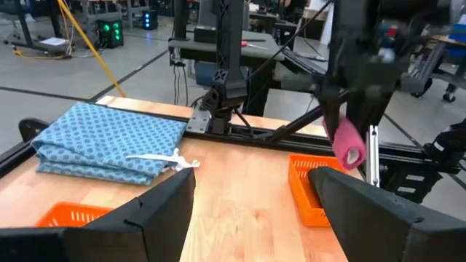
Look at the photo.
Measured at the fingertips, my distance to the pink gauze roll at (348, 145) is 252mm.
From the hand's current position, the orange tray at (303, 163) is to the right.
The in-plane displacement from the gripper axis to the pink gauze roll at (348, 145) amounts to 142mm right and 68mm down.
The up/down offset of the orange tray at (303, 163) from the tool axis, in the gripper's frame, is 180mm down.
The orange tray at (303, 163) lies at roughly 512mm from the camera.
